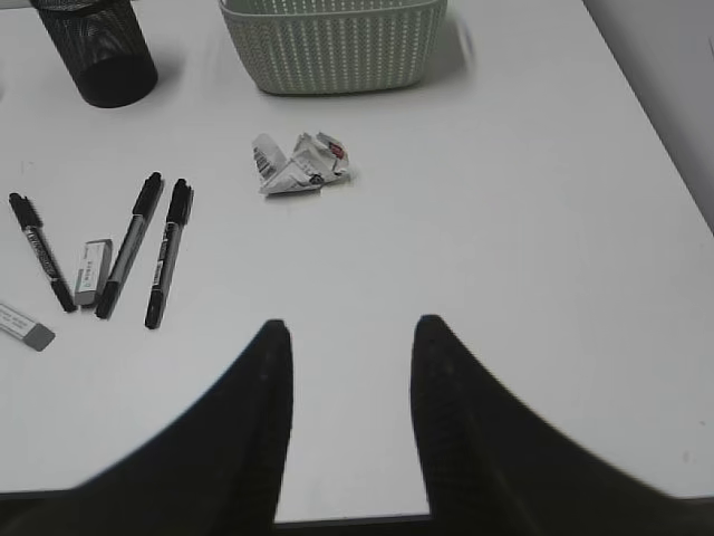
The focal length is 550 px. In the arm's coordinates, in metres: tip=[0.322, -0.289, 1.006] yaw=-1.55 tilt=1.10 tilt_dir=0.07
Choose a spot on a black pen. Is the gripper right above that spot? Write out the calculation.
Black pen: at (23, 209)
Spot straight below the gripper: below the picture
Gap right in the picture ≈ -0.274 m
Gap up in the picture ≈ 0.247 m
Picture right, in the arm's axes = (cos(yaw), sin(yaw)) = (cos(-1.55), sin(-1.55)) = (0.021, -1.000)
Picture up, in the arm's axes = (-sin(yaw), cos(yaw)) = (1.000, 0.021)
Move = gap right · picture right + gap up · picture up = -0.274 · (0.021, -1.000) + 0.247 · (1.000, 0.021) = (0.241, 0.279) m
Goal = tip + move = (0.322, -0.289) + (0.241, 0.279) = (0.563, -0.010) m
Length of the move = √(0.241² + 0.279²) = 0.369 m
Lined up (within 0.02 m)? 0.369 ≥ 0.02, so no
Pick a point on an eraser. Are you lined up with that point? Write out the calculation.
Eraser: at (93, 274)
Spot straight below the gripper: below the picture
Gap right in the picture ≈ -0.200 m
Gap up in the picture ≈ 0.178 m
Picture right, in the arm's axes = (cos(yaw), sin(yaw)) = (cos(-1.55), sin(-1.55)) = (0.021, -1.000)
Picture up, in the arm's axes = (-sin(yaw), cos(yaw)) = (1.000, 0.021)
Move = gap right · picture right + gap up · picture up = -0.200 · (0.021, -1.000) + 0.178 · (1.000, 0.021) = (0.174, 0.204) m
Goal = tip + move = (0.322, -0.289) + (0.174, 0.204) = (0.496, -0.085) m
Length of the move = √(0.174² + 0.204²) = 0.268 m
Lined up (within 0.02 m)? 0.268 ≥ 0.02, so no
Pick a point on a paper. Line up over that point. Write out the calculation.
Paper: at (318, 162)
Spot straight below the gripper: below the picture
Gap right in the picture ≈ -0.040 m
Gap up in the picture ≈ 0.271 m
Picture right, in the arm's axes = (cos(yaw), sin(yaw)) = (cos(-1.55), sin(-1.55)) = (0.021, -1.000)
Picture up, in the arm's axes = (-sin(yaw), cos(yaw)) = (1.000, 0.021)
Move = gap right · picture right + gap up · picture up = -0.040 · (0.021, -1.000) + 0.271 · (1.000, 0.021) = (0.270, 0.046) m
Goal = tip + move = (0.322, -0.289) + (0.270, 0.046) = (0.592, -0.243) m
Length of the move = √(0.270² + 0.046²) = 0.274 m
Lined up to begin with (within 0.02 m)? 0.274 ≥ 0.02, so no
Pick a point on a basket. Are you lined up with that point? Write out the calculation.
Basket: at (301, 47)
Spot straight below the gripper: below the picture
Gap right in the picture ≈ -0.051 m
Gap up in the picture ≈ 0.373 m
Picture right, in the arm's axes = (cos(yaw), sin(yaw)) = (cos(-1.55), sin(-1.55)) = (0.021, -1.000)
Picture up, in the arm's axes = (-sin(yaw), cos(yaw)) = (1.000, 0.021)
Move = gap right · picture right + gap up · picture up = -0.051 · (0.021, -1.000) + 0.373 · (1.000, 0.021) = (0.372, 0.059) m
Goal = tip + move = (0.322, -0.289) + (0.372, 0.059) = (0.694, -0.230) m
Length of the move = √(0.372² + 0.059²) = 0.377 m
Lined up (within 0.02 m)? 0.377 ≥ 0.02, so no
